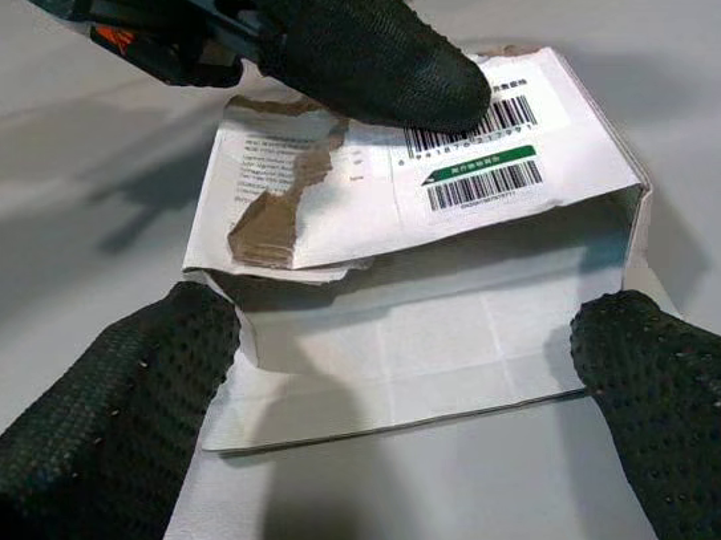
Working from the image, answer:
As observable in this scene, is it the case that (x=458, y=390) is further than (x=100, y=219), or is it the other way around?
(x=100, y=219)

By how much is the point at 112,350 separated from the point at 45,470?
1.7 cm

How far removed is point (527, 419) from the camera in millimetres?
97

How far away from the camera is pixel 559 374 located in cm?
10.2

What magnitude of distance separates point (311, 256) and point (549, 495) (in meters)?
0.067

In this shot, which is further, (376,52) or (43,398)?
(376,52)

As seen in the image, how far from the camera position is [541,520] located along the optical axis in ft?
0.320

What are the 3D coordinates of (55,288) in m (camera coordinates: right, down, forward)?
(-0.089, 0.005, 0.158)

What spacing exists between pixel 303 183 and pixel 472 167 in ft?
0.139

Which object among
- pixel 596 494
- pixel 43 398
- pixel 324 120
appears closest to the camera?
pixel 43 398

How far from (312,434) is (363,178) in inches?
2.49

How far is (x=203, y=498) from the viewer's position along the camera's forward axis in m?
0.113

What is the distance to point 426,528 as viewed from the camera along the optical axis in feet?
0.334

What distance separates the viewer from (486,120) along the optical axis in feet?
0.439

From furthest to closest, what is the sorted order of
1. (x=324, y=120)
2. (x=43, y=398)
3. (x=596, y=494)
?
(x=324, y=120) → (x=596, y=494) → (x=43, y=398)

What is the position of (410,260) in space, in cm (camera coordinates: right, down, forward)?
(1.2, -0.2, 12.6)

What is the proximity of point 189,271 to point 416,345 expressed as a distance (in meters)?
0.052

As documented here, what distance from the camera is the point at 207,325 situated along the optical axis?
88 millimetres

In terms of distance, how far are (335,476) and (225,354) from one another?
1.25 inches

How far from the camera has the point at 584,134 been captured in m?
0.122

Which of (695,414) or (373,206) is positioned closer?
(695,414)

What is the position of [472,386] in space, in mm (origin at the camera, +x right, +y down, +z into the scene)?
(22, 23, 104)

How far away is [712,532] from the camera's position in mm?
63
